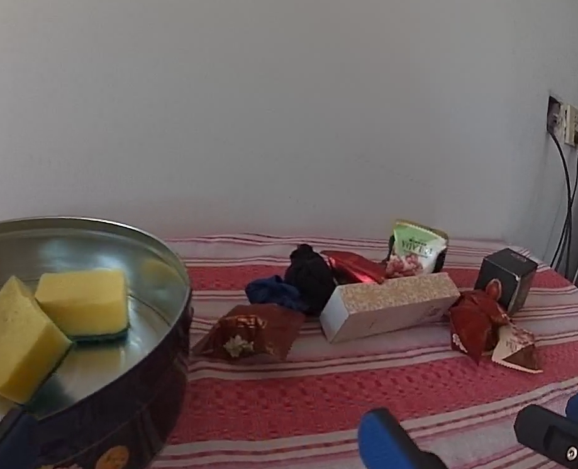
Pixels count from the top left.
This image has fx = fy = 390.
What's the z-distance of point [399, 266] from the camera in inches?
The camera is 13.8 in from point [399, 266].
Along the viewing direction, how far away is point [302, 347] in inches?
The depth is 10.9 in.
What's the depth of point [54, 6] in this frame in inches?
About 11.4 in.
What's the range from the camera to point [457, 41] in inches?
Estimated at 19.3 in.
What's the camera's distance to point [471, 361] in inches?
The depth is 11.3 in.
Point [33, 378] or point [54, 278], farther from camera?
Point [54, 278] lies farther out.
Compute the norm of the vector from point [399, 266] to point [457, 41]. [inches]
It's about 15.1 in.
